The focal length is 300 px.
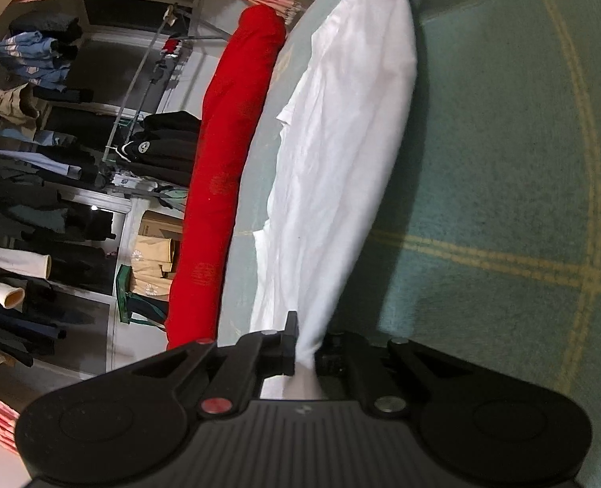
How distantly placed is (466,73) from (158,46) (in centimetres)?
281.7

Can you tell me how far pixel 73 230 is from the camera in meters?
1.55

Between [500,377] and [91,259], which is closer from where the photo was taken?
[500,377]

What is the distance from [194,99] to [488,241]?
268.4 cm

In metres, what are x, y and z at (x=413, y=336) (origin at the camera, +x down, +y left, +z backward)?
(0.040, -0.049, -0.117)

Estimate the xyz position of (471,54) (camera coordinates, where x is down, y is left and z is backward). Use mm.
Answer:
(-95, -85, -106)

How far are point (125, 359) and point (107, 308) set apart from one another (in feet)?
1.53

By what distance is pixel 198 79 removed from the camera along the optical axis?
2.25 meters

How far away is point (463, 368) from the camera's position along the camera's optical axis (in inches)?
2.78

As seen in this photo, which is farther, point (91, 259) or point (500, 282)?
point (91, 259)

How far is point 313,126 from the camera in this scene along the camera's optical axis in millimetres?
262

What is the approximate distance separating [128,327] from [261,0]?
266.0 cm

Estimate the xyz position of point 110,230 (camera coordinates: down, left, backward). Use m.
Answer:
(-0.120, 1.599, -2.129)

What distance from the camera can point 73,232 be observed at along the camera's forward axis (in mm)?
1564

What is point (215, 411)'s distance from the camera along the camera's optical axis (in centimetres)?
5.7

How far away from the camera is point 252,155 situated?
1.961 feet

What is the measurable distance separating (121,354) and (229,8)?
2876mm

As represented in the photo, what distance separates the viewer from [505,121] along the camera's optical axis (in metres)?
0.09

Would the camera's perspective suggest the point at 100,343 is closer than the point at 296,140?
No

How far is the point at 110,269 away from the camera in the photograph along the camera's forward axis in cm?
210.0

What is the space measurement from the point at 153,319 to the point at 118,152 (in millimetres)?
1034

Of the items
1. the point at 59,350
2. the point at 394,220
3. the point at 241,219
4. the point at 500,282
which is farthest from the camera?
the point at 59,350

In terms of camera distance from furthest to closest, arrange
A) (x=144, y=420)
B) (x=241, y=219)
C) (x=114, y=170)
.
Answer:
(x=114, y=170) → (x=241, y=219) → (x=144, y=420)
